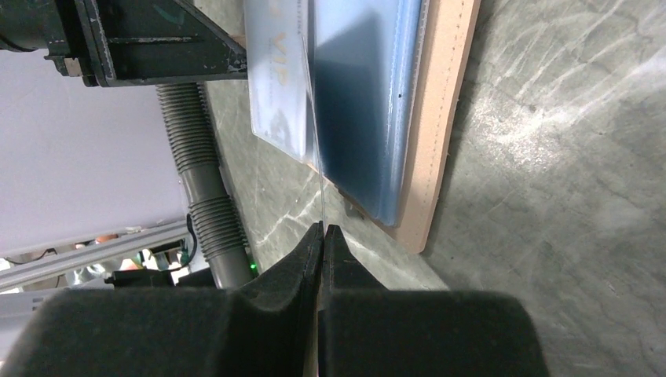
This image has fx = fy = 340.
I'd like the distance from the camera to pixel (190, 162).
Its depth is about 14.5in.
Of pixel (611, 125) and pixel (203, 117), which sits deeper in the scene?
It's pixel (203, 117).
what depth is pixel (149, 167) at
About 25.3in.
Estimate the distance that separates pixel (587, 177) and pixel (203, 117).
About 14.7in apart.
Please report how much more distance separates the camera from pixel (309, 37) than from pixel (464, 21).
2.6in behind.
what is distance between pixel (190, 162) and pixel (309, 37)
Best guess: 10.1in.
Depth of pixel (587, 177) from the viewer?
Roughly 3.3in from the viewpoint.
